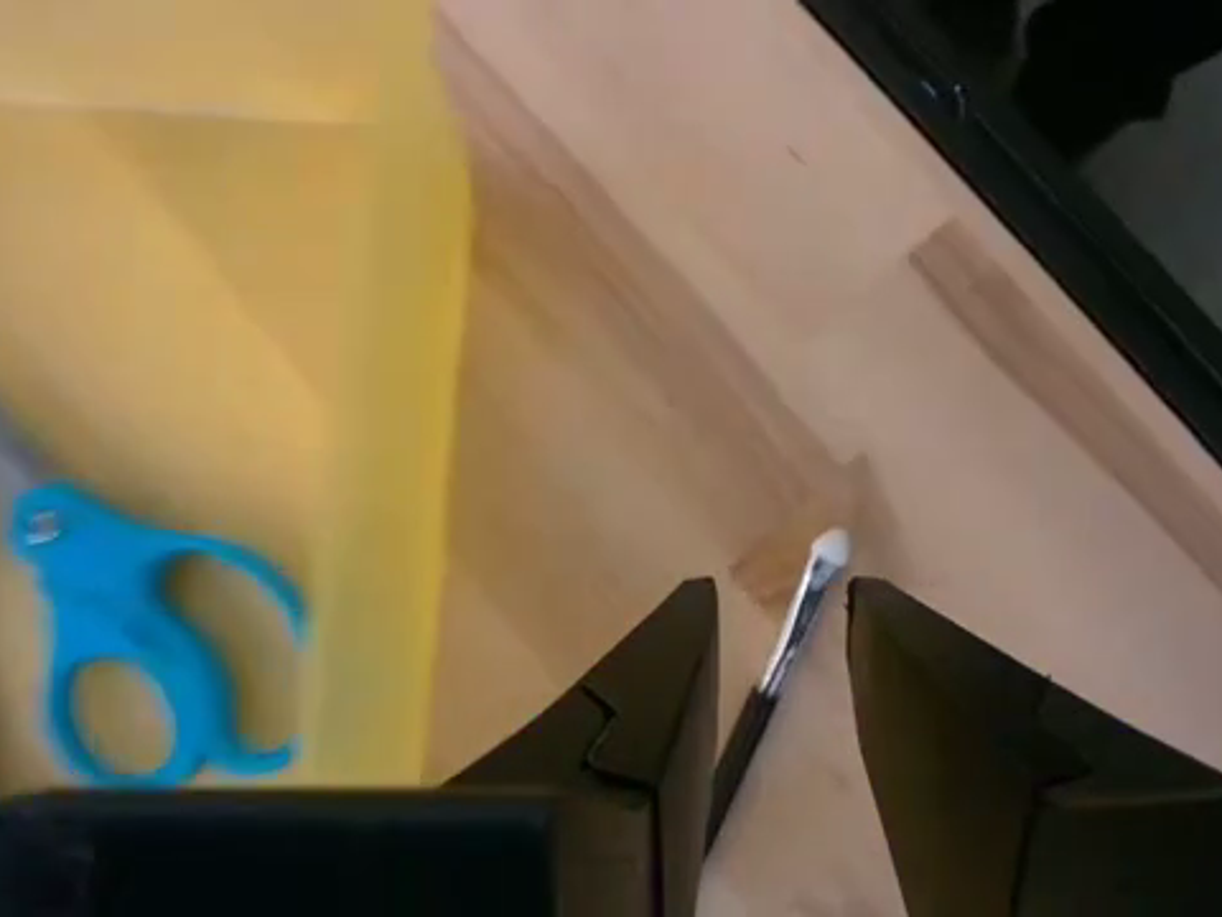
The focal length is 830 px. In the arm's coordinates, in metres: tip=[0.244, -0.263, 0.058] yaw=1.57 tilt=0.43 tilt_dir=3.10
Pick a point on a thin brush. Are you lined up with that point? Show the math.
Thin brush: pixel (821, 554)
Going straight down, the gripper lands at: (753, 580)
Error right in the image ≈ 0.015 m
Error up in the image ≈ 0.006 m
Image right, in the arm's axes = (cos(yaw), sin(yaw)) = (cos(1.57), sin(1.57)) = (0.001, 1.000)
Image up, in the arm's axes = (-sin(yaw), cos(yaw)) = (-1.000, 0.001)
Move = error right * image right + error up * image up = 0.015 * (0.001, 1.000) + 0.006 * (-1.000, 0.001) = (-0.006, 0.015) m
New position = tip + move = (0.244, -0.263) + (-0.006, 0.015) = (0.238, -0.248) m
Length of the move = sqrt((-0.006)^2 + 0.015^2) = 0.016 m
Lined up (within 0.02 m)? 0.016 < 0.02, so yes
